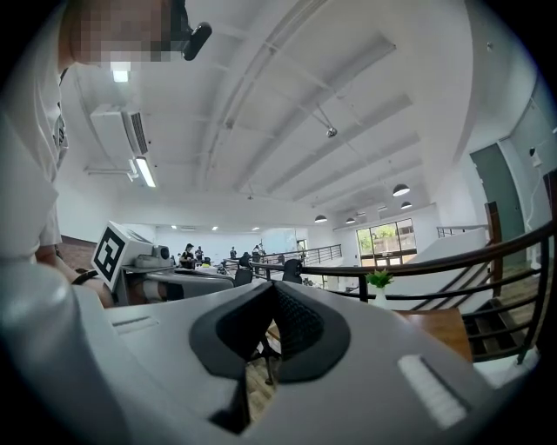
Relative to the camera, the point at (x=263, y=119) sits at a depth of 2.4 m.
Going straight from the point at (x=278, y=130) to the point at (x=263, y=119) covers 0.5 m.
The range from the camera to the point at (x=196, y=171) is 3.5 m.
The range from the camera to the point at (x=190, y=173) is 3.5 m.
